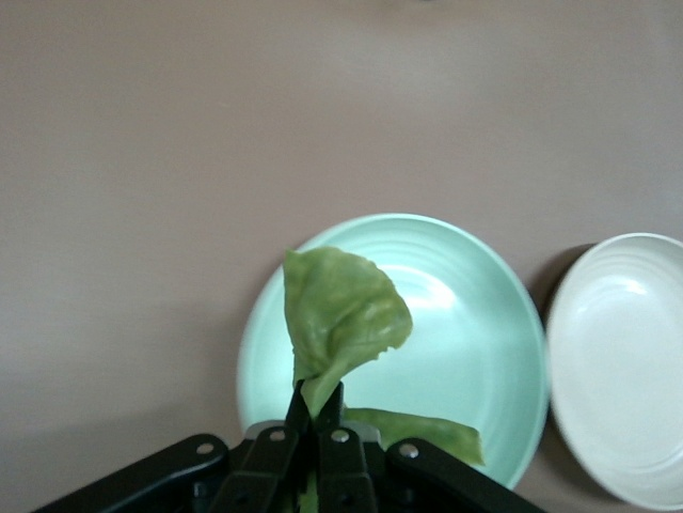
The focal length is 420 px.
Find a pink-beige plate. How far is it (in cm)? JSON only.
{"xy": [630, 364], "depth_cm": 32.0}
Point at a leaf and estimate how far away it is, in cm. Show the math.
Pixel: (342, 322)
Opposite edges: (290, 335), (412, 319)
Size in pixels = sqrt((412 - 290)**2 + (335 - 319)**2) = 123 px
Actual size ~ 4.5 cm
Depth = focal length * actual size / size in pixels = 420 * 4.5 / 123 = 15.4 cm
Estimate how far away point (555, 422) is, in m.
0.295
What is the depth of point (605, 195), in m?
0.343
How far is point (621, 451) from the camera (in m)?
0.305
